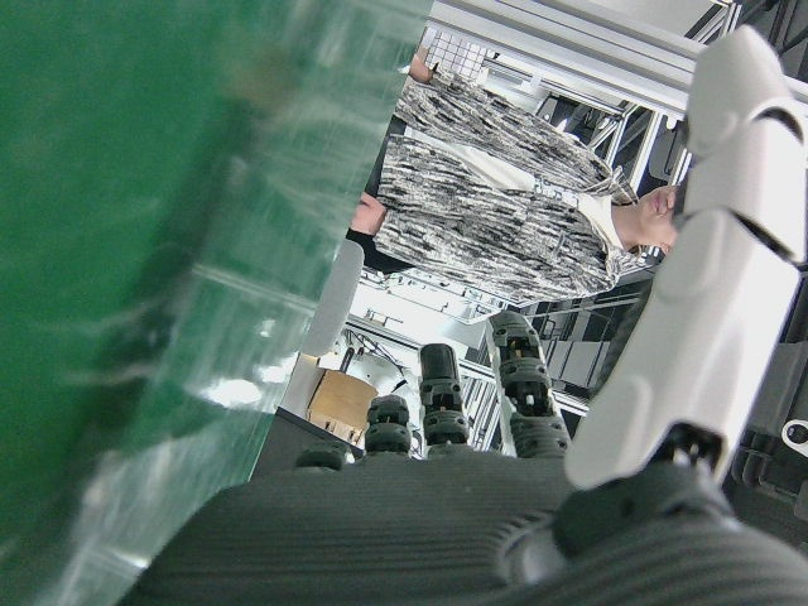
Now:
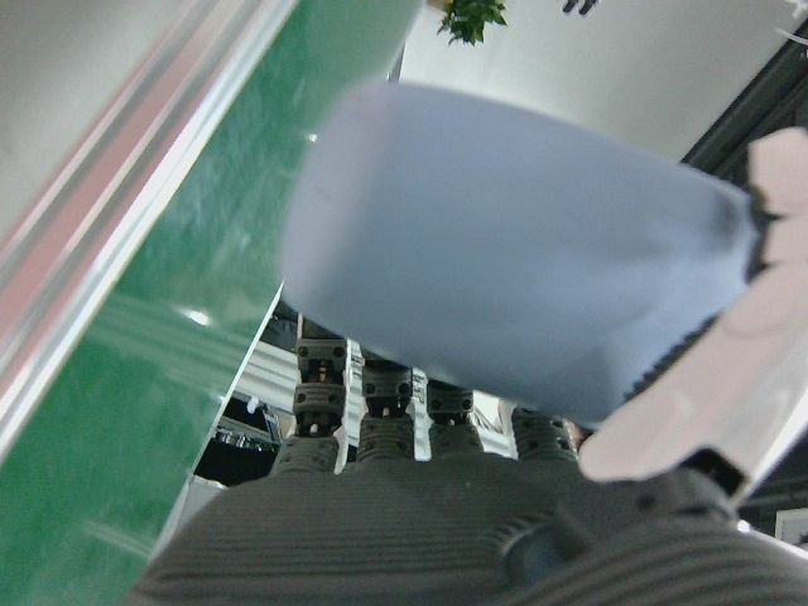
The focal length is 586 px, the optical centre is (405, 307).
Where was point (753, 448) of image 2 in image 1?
moved
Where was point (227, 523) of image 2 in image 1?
on the gripper
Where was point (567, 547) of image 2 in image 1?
on the gripper
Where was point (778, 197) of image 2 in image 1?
moved
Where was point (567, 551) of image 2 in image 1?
on the gripper
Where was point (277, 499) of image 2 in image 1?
on the gripper
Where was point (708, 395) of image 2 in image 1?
moved
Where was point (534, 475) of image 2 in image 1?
on the gripper
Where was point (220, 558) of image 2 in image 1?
on the gripper
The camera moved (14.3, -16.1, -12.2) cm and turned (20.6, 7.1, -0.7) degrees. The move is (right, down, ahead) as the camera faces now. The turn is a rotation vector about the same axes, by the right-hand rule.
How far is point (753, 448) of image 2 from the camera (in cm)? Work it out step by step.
Match in image 1: it moved, so can't triangulate
Estimated depth ≈ 9.9 cm
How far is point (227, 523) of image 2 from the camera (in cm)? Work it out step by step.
Match in image 1: it moves with the camera, so can't triangulate
Estimated depth ≈ 11.0 cm
